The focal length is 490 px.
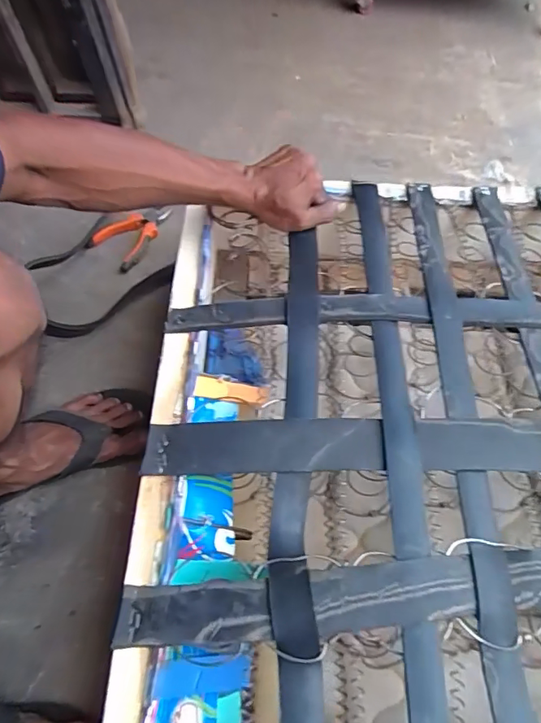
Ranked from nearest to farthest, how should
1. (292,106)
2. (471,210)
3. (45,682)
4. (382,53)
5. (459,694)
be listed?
(459,694), (45,682), (471,210), (292,106), (382,53)

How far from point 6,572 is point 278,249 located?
56.9cm

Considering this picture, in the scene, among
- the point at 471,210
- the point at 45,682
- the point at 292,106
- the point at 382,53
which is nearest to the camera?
the point at 45,682

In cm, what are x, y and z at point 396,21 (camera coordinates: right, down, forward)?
(31.0, -83.3, 118.9)

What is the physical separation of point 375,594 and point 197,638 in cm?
14.7

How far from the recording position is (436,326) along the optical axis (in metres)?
0.527

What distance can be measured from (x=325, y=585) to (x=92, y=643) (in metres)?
0.348

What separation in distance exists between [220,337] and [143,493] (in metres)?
0.252

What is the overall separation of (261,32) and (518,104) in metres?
0.627

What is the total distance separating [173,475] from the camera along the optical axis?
463 millimetres

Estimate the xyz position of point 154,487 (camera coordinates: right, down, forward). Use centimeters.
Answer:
(-11.0, 11.9, 46.0)

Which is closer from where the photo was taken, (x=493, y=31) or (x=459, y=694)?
(x=459, y=694)

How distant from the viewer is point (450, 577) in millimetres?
400

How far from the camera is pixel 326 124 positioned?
1013 millimetres

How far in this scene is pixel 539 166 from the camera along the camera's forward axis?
97.5 cm

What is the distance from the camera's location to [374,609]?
0.391 meters

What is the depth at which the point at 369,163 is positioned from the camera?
1006 mm

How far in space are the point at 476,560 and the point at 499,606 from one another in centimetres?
3.6

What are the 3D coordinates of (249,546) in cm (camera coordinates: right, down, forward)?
(-2.2, 19.7, 52.0)

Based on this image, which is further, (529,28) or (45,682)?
(529,28)

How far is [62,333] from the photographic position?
0.725m

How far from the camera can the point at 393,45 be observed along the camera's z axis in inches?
45.74

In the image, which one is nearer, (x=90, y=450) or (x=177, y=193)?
(x=177, y=193)
